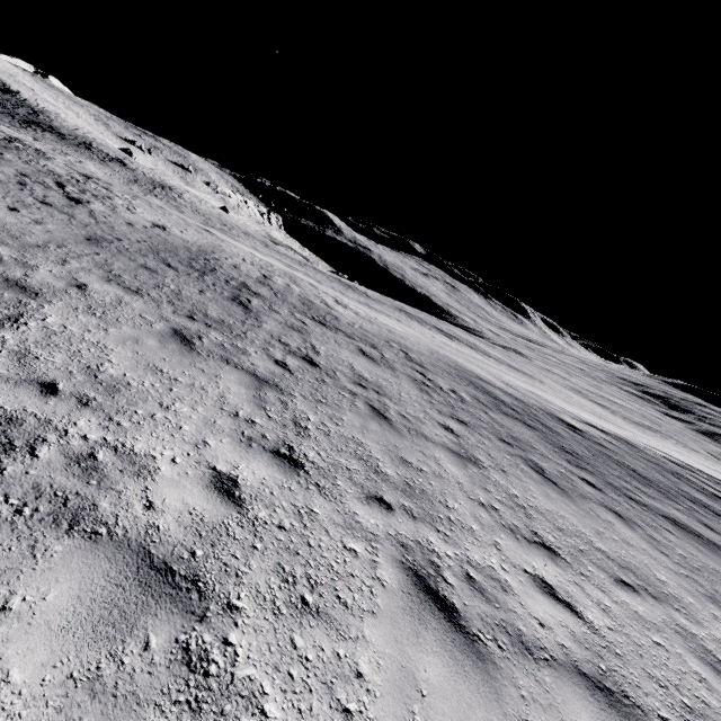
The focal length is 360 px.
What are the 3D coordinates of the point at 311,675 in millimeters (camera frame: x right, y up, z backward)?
(-328, -2107, -2412)

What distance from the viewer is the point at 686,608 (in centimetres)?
557

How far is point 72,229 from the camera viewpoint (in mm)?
9914

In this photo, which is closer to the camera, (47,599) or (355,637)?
(47,599)

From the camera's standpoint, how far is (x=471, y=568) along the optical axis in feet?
13.9

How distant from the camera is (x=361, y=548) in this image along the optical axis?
3.76m

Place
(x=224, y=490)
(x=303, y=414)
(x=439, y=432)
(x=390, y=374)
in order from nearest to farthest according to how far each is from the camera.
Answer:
(x=224, y=490)
(x=303, y=414)
(x=439, y=432)
(x=390, y=374)

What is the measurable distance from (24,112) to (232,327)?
91.9 m

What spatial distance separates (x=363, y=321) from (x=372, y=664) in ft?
48.2

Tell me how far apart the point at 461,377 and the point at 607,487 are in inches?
238

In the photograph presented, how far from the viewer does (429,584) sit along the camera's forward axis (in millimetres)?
3701

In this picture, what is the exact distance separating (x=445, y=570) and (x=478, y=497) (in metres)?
2.24

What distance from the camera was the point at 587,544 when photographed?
241 inches

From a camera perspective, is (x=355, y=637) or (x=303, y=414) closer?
(x=355, y=637)

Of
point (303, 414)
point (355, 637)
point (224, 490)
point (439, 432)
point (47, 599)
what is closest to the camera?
point (47, 599)

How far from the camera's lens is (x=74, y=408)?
386cm

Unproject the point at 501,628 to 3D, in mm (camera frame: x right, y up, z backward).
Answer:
(1398, -2645, -3564)

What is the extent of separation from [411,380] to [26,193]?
13.1 meters

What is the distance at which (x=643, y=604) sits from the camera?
16.9ft

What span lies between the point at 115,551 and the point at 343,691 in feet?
6.12

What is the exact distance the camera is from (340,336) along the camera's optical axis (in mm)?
12078

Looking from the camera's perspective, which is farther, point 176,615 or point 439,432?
point 439,432

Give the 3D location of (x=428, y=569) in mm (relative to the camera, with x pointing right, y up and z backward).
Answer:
(738, -2263, -3904)
